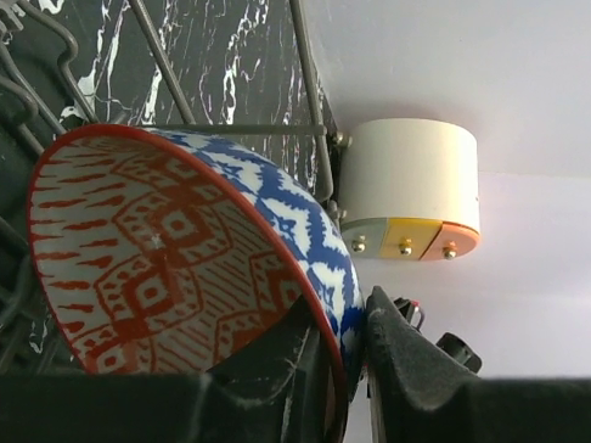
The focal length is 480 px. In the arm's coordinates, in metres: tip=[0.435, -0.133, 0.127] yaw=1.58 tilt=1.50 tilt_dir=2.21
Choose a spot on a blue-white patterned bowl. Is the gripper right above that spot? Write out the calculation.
Blue-white patterned bowl: at (179, 244)
Going straight down, the gripper lands at: (62, 283)
Gap right in the picture ≈ 0.014 m
Gap up in the picture ≈ 0.011 m
Picture right, in the arm's axes = (cos(yaw), sin(yaw)) = (cos(1.58), sin(1.58)) = (-0.009, 1.000)
Picture up, in the arm's axes = (-sin(yaw), cos(yaw)) = (-1.000, -0.009)
Move = gap right × picture right + gap up × picture up = 0.014 × (-0.009, 1.000) + 0.011 × (-1.000, -0.009) = (-0.011, 0.014) m
New position = tip + move = (0.435, -0.133) + (-0.011, 0.014) = (0.424, -0.119) m
Length of the move = √((-0.011)² + 0.014²) = 0.018 m
Lined up (within 0.02 m)? 0.018 < 0.02, so yes
